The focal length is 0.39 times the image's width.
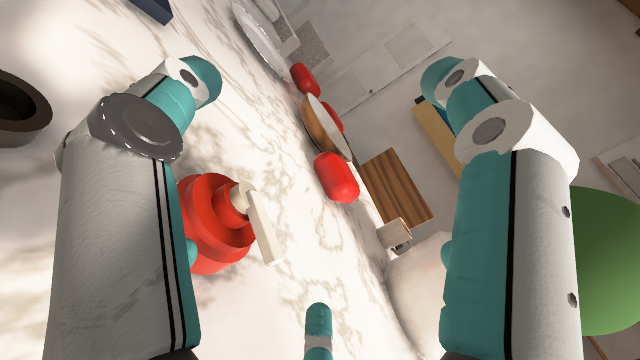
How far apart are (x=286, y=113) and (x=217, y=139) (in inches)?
15.01

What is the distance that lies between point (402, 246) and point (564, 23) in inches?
115.99

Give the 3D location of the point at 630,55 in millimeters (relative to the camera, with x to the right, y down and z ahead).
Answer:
(3002, -1204, 2545)

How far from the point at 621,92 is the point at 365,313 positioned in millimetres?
3648

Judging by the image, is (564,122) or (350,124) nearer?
(564,122)

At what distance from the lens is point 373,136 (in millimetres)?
3498

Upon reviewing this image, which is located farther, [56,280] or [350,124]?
[350,124]

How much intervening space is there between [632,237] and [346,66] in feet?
12.50

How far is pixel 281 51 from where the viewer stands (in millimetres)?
2974

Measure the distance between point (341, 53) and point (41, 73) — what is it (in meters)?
4.14

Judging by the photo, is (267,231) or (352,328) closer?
(267,231)

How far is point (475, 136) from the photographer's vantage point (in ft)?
0.20

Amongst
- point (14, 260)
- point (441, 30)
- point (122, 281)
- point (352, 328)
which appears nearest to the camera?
point (122, 281)

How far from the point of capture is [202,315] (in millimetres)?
213

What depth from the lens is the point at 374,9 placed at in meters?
3.78

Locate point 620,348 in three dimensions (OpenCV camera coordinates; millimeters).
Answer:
(2600, 1458, 2277)

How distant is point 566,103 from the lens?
2.69 meters

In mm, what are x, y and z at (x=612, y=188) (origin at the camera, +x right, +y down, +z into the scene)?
(2726, 79, 2454)

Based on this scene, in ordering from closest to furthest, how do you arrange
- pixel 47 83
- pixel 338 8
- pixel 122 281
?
pixel 122 281
pixel 47 83
pixel 338 8

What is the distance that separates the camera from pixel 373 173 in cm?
163.0

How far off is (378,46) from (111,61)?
12.840 ft

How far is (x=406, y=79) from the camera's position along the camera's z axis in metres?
3.43

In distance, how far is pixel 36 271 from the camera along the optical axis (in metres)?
0.14
